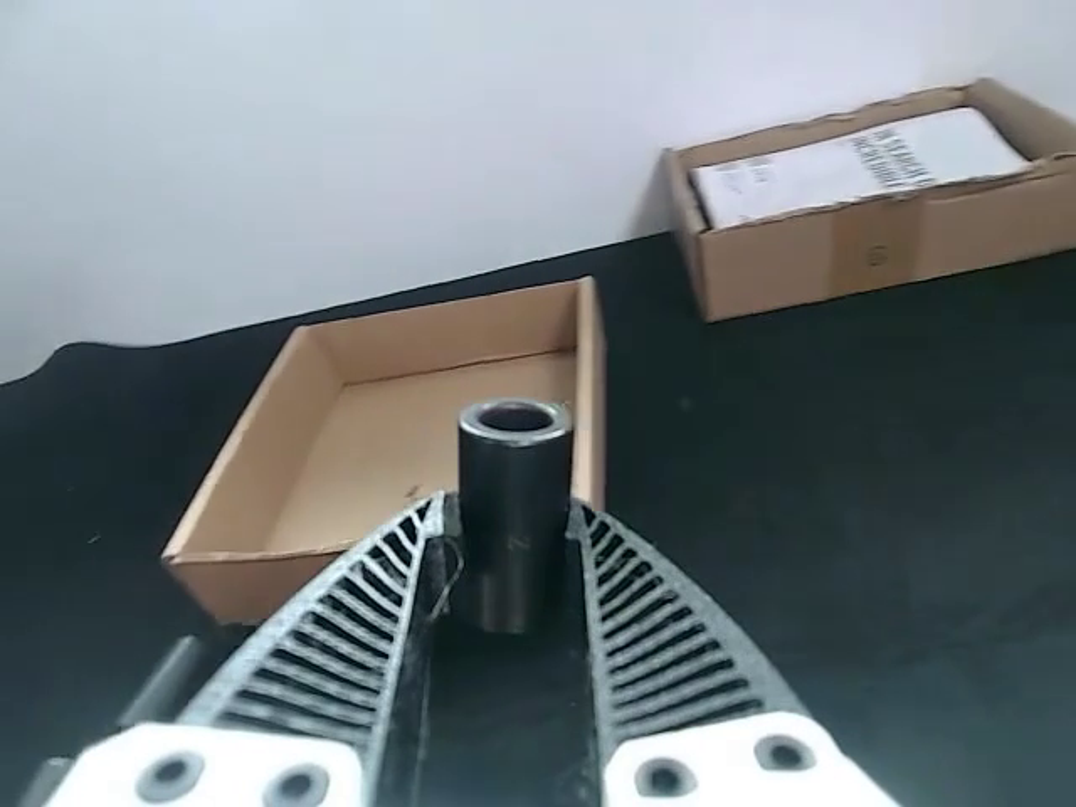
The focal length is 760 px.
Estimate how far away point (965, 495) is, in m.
0.274
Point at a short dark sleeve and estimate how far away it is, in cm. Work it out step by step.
Location: (515, 488)
Endpoints: (507, 634), (517, 399)
Apparent size = √((517 - 507)² + (634 - 399)²) = 235 px
Real size ≈ 4.0 cm
Distance = focal length · real size / apparent size = 760 · 4.0 / 235 = 12.9 cm
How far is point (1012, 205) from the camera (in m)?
0.360
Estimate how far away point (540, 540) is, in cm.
12.7
